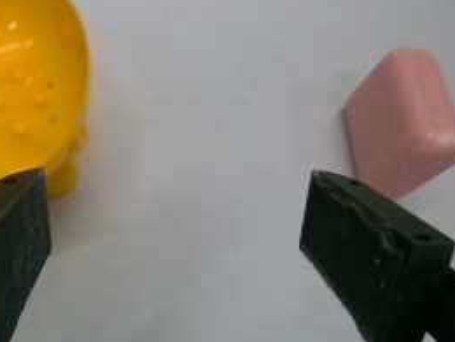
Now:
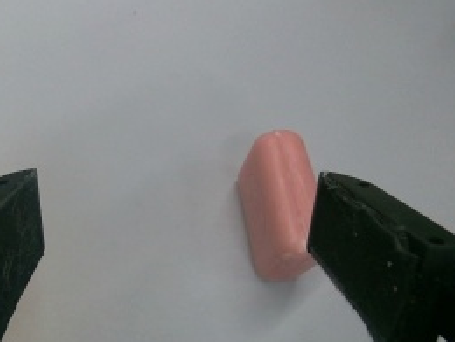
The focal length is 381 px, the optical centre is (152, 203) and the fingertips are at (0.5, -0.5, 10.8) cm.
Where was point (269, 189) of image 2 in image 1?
[401, 93]
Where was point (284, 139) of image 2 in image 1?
[418, 54]
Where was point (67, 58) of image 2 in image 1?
out of view
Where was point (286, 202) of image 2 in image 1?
[421, 104]
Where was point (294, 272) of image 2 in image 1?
[422, 174]
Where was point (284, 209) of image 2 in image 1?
[419, 109]
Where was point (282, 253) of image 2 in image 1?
[412, 148]
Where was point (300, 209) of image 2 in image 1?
[437, 112]
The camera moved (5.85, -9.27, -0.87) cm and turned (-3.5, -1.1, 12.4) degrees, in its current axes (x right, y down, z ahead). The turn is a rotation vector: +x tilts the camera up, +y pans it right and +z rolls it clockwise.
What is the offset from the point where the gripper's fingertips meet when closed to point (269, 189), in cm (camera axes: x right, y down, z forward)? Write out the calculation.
Match in image 1: (401, 93)
Lens distortion: small
Corrected for the turn = (401, 93) rotated by (3.5, 1.1, -12.4) degrees = (385, 12)
Disparity in y = 12 - 189 = -177 px
Pixels from centre = 12 - 203 = -191 px
Depth = (focal length × move down - pixels from centre × move ahead) / disparity = (381 × (-9.27) - (-191) × (-0.87)) / (-177) = (-3531.87 - 166.17) / (-177) = -3698.04 / (-177) = 20.9 cm
Right of the camera = (x - centre x) × depth / focal length = (269 - 152) × 20.9 / 381 = 6.4 cm
Down from the camera = (y - centre y) × depth / focal length = (189 - 203) × 20.9 / 381 = -0.8 cm
Offset = (right, down, depth) - fingertips = (6.4, -0.8, 20.9) - (0.5, -0.5, 10.8) = (5.9, -0.3, 10.1) cm
Would the fingertips close on that exact spot? no
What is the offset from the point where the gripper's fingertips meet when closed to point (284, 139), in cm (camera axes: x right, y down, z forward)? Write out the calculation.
Match in image 1: (418, 54)
Lens distortion: small
Corrected for the turn = (418, 54) rotated by (3.5, 1.1, -12.4) degrees = (395, -33)
Disparity in y = -33 - 139 = -172 px
Pixels from centre = -33 - 203 = -236 px
Depth = (focal length × move down - pixels from centre × move ahead) / disparity = (381 × (-9.27) - (-236) × (-0.87)) / (-172) = (-3531.87 - 205.32) / (-172) = -3737.19 / (-172) = 21.7 cm
Right of the camera = (x - centre x) × depth / focal length = (284 - 152) × 21.7 / 381 = 7.5 cm
Down from the camera = (y - centre y) × depth / focal length = (139 - 203) × 21.7 / 381 = -3.6 cm
Offset = (right, down, depth) - fingertips = (7.5, -3.6, 21.7) - (0.5, -0.5, 10.8) = (7.0, -3.1, 10.9) cm
Would the fingertips close on that exact spot? no
